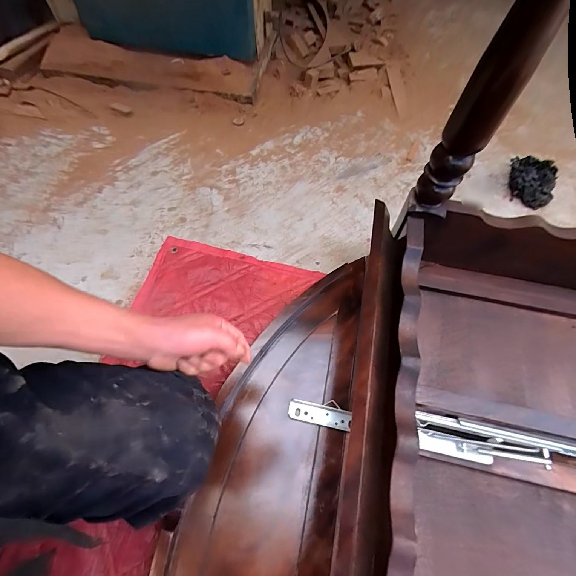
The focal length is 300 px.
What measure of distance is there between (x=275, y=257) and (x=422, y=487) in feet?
1.851

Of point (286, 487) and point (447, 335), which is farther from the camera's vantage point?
point (447, 335)

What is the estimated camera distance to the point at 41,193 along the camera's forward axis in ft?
2.795

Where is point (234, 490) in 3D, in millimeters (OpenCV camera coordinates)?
(-92, 349, 515)

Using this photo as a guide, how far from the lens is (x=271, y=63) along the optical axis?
114.9 cm

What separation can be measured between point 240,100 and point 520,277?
3.323ft

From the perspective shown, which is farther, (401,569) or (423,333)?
(423,333)

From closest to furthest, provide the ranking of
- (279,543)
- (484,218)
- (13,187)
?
(279,543)
(484,218)
(13,187)

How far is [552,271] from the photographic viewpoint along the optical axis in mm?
673

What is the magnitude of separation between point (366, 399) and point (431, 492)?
26.9cm

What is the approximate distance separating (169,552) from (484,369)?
669mm

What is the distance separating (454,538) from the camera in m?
0.504

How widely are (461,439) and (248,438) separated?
37.6 cm

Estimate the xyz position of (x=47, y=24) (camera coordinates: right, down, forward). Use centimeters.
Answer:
(-83.9, -91.9, 104.6)

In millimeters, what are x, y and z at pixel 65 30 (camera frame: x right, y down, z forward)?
(-784, -907, 1058)

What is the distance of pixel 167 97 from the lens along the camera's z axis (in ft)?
3.423

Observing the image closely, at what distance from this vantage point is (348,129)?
1.037 m

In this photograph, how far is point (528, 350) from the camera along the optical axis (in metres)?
0.655

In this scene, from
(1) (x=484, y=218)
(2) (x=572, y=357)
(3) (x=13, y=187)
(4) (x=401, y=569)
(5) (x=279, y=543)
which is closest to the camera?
(4) (x=401, y=569)

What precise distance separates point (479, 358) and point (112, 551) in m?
0.773

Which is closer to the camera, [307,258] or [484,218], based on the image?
[484,218]

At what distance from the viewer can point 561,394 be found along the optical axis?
612 millimetres

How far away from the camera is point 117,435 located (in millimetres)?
294
